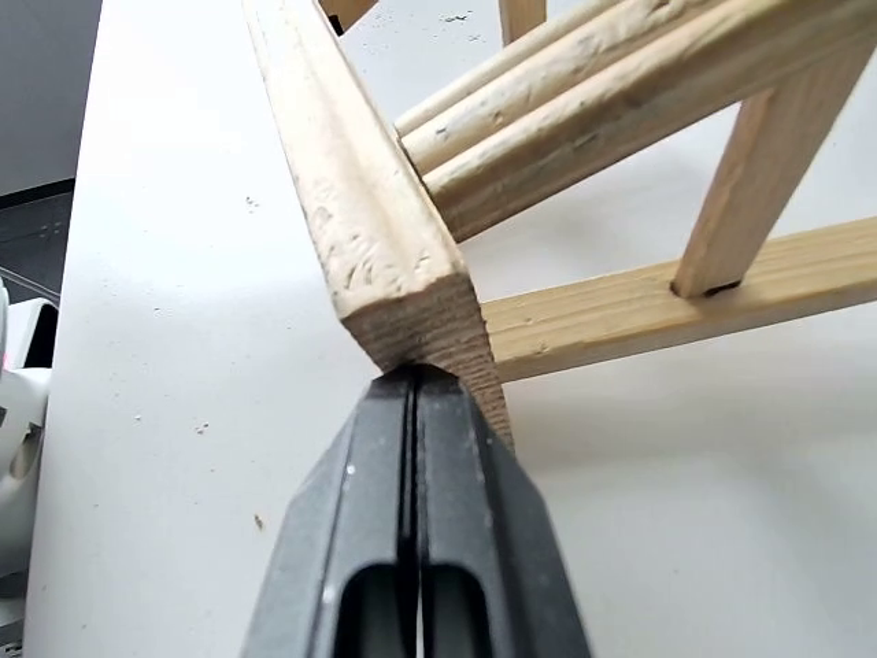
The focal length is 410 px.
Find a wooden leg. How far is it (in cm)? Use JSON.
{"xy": [398, 277], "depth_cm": 8.0}
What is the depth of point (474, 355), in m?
0.099
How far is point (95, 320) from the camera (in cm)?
24.4
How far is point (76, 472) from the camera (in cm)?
19.5
